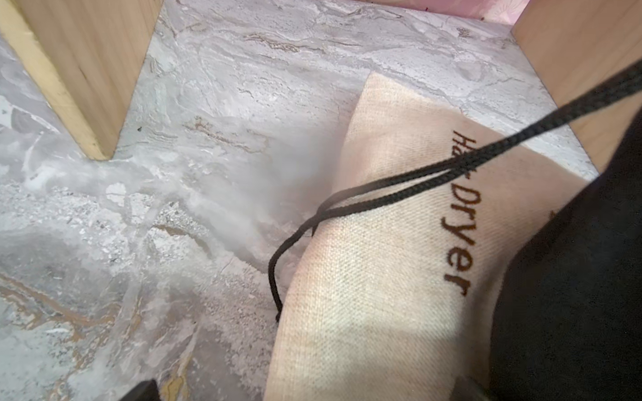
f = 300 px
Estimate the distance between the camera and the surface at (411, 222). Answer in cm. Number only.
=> 12.1
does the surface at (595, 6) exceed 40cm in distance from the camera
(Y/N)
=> N
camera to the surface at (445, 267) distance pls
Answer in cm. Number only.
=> 11.6
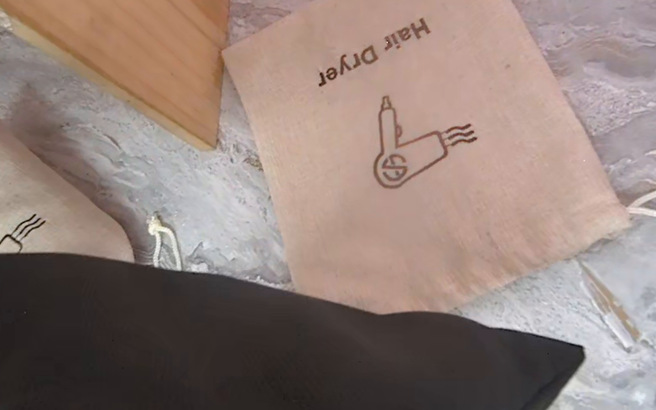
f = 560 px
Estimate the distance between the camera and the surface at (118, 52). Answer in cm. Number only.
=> 33.5
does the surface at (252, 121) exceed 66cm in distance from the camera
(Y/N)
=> N
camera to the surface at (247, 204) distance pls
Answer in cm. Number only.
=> 42.4
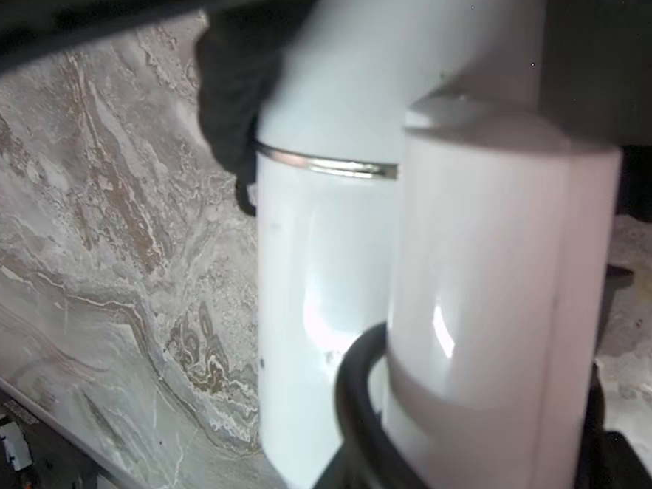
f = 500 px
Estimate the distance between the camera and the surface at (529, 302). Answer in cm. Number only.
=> 6.1
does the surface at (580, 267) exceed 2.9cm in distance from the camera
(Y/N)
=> Y
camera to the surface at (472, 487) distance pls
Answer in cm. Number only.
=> 6.9
